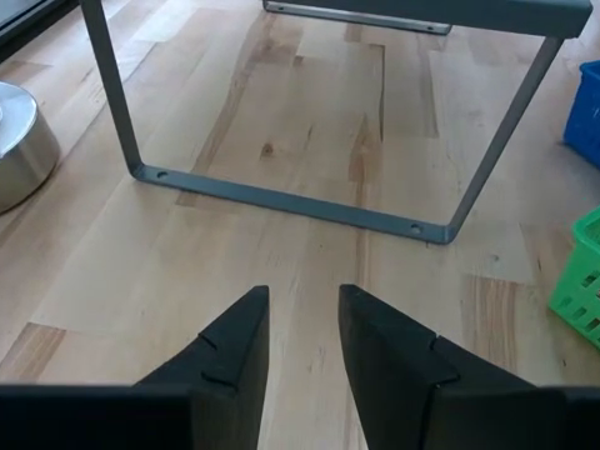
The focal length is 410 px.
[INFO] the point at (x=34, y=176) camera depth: 25.2 centimetres
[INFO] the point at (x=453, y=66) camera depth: 40.5 centimetres
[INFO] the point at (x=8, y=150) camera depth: 23.2 centimetres
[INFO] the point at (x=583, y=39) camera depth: 46.7 centimetres
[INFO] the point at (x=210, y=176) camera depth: 27.8 centimetres
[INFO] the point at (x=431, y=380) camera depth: 6.1 centimetres
